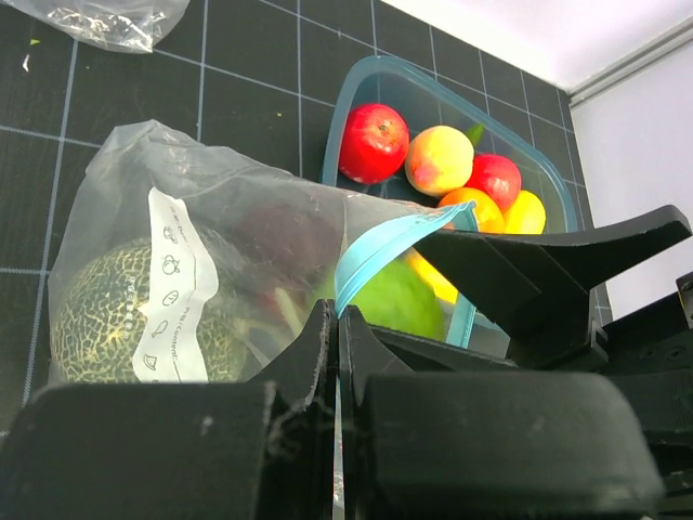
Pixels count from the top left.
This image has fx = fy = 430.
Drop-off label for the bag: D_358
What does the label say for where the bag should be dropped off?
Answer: D_358
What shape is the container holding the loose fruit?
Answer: It is roughly rectangular with rounded corners.
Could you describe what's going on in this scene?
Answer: A black gripper is at the blue-edged opening of a clear plastic bag with a melon and other items inside. Behind it, a see-through bin holds several red, orange and yellow fruits. Everything rests on a dark surface marked with a light grid.
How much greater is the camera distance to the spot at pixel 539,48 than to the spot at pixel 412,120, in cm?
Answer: 22.7
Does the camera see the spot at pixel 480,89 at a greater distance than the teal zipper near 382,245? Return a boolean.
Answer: true
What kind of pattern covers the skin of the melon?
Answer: A raised, net-like pattern
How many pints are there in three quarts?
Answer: There are six pints in three quarts.
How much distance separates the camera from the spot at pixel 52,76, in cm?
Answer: 33.8
